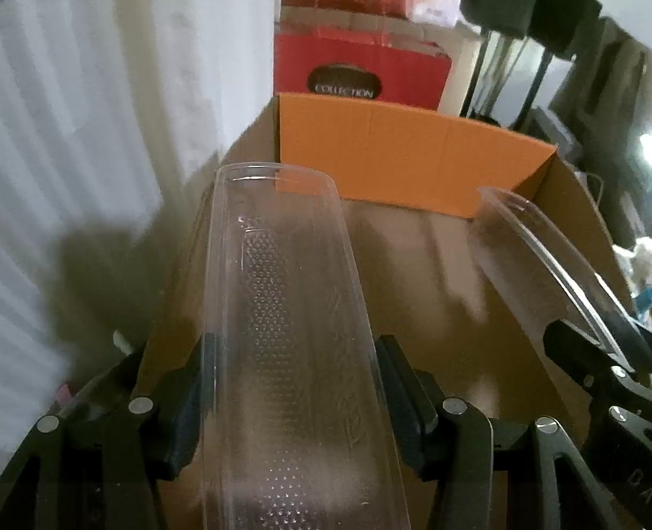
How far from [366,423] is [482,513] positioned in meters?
0.058

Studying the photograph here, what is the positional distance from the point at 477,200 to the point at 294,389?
25.0 centimetres

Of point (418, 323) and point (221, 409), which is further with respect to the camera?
point (418, 323)

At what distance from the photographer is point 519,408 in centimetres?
18.5

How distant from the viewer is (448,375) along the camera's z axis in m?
0.199

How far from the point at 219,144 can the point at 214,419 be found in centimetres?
24.7

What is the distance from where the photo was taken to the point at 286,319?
0.124m

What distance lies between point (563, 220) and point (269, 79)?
28.5 centimetres

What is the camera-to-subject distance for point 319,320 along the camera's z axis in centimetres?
12.5

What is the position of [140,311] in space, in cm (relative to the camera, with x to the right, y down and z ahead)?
(-21.4, 5.5, 33.8)

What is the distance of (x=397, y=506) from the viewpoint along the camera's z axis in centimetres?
7.9

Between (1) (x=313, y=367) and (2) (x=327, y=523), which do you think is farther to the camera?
(1) (x=313, y=367)

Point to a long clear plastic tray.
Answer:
[277, 244]

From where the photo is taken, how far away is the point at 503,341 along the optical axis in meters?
0.217

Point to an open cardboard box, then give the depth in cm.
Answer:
[406,147], 26.1 cm

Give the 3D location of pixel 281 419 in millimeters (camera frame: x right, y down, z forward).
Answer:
(-14, 50, 98)

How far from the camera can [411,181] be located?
28.5 cm

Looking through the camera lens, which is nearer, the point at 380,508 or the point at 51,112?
the point at 380,508

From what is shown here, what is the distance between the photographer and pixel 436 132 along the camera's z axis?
244 mm
